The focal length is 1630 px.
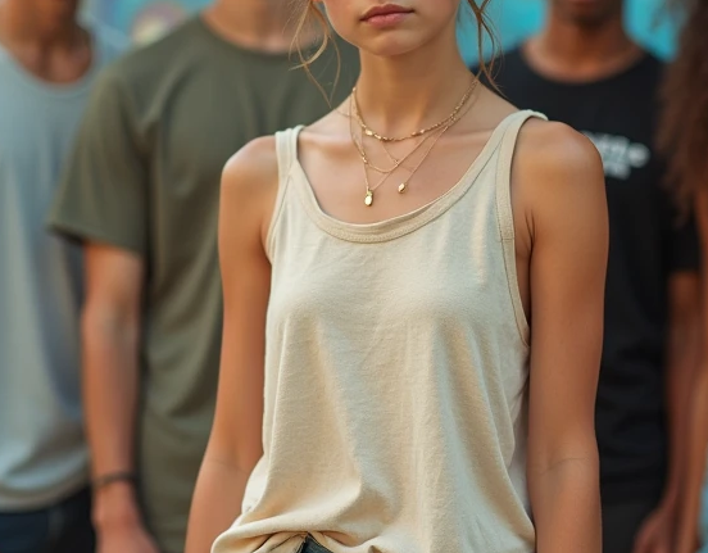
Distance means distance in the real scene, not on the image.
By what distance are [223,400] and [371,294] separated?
0.37m

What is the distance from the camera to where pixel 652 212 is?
3.61 meters

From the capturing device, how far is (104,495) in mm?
3460

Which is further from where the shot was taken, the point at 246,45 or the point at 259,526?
the point at 246,45

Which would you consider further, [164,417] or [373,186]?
[164,417]

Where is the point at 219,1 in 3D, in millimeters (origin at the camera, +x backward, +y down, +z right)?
(-3555, -600, -293)

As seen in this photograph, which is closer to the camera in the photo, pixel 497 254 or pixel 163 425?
pixel 497 254

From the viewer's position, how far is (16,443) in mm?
3754

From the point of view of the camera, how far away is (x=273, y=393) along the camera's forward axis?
7.68ft

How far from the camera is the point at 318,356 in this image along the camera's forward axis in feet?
7.50

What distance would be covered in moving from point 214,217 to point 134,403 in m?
0.45

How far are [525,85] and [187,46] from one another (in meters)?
0.79

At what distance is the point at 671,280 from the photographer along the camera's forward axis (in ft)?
12.1

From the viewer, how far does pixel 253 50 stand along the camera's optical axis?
3459 mm

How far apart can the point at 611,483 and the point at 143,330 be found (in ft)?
3.50

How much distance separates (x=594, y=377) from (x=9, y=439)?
1.86m

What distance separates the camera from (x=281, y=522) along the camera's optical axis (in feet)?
7.56

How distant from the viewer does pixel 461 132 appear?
2.36 metres

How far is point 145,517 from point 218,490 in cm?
105

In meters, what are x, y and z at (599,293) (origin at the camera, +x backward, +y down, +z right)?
(-2.27, 0.02, 0.34)

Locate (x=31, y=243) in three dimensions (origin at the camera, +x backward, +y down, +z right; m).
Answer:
(-3.76, -0.08, -0.74)
